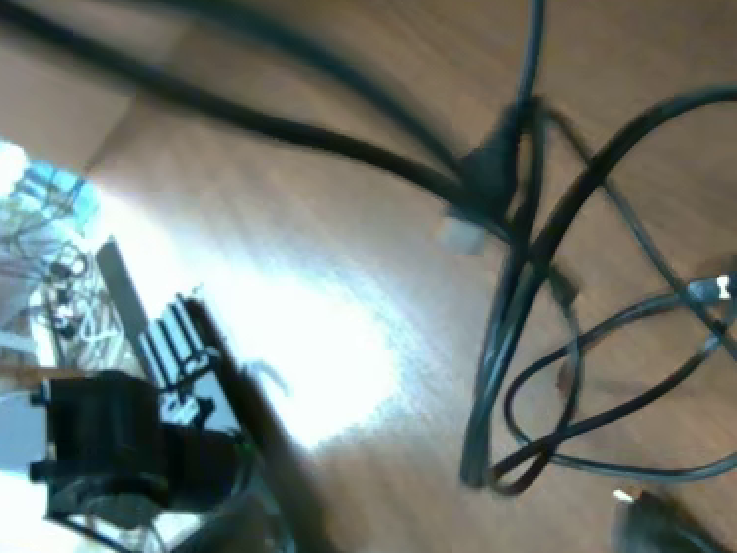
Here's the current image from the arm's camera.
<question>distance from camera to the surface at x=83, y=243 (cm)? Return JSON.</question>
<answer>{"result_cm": 269.8}</answer>
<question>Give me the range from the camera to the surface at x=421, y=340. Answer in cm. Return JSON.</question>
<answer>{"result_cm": 46.7}</answer>
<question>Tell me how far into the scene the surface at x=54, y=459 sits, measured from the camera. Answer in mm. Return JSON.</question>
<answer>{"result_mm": 392}</answer>
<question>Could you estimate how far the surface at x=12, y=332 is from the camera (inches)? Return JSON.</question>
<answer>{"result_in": 107.6}</answer>
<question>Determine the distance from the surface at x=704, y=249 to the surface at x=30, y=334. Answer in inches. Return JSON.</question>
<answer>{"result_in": 113.0}</answer>
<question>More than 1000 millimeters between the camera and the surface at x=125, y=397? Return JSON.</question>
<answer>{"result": false}</answer>
